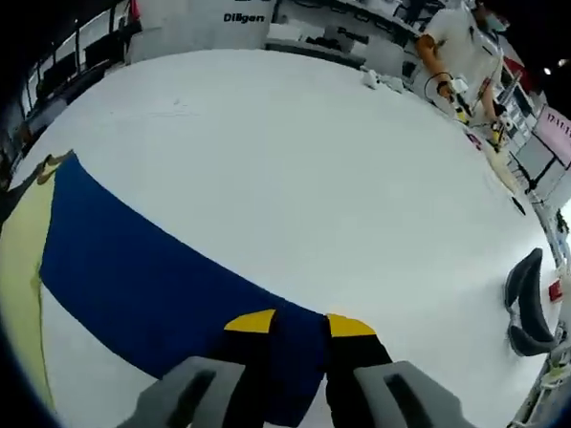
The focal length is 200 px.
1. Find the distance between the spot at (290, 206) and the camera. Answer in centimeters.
The depth is 17.7 centimeters.
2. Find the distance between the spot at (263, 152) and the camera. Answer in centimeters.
The depth is 21.5 centimeters.
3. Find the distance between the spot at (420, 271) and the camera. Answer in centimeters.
The depth is 15.6 centimeters.
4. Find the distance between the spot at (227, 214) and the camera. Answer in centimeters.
The depth is 16.3 centimeters.
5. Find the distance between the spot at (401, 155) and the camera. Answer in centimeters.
The depth is 27.2 centimeters.
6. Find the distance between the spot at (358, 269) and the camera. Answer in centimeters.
The depth is 15.1 centimeters.
